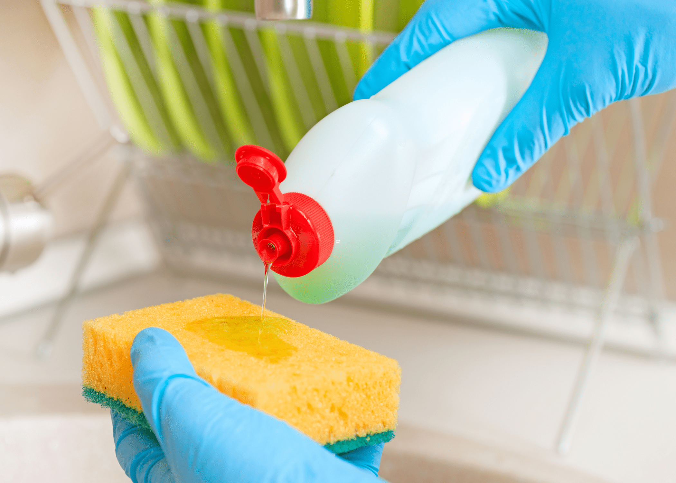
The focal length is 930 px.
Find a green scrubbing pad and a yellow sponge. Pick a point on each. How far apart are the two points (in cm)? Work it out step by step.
Green scrubbing pad: at (145, 423), depth ≈ 29.4 cm
Yellow sponge: at (255, 366), depth ≈ 27.3 cm
Difference across the image ≈ 4.3 cm
Depth difference = 29.4 - 27.3 = 2.1 cm
Distance = √(difference across the image² + depth difference²) = √(4.3² + 2.1²) = 4.8 cm
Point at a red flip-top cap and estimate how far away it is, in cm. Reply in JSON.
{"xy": [283, 216], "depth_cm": 26.0}
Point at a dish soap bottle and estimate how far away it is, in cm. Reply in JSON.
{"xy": [387, 165], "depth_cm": 28.1}
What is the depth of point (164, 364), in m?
0.264
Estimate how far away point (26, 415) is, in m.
0.409
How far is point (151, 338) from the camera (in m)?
0.275
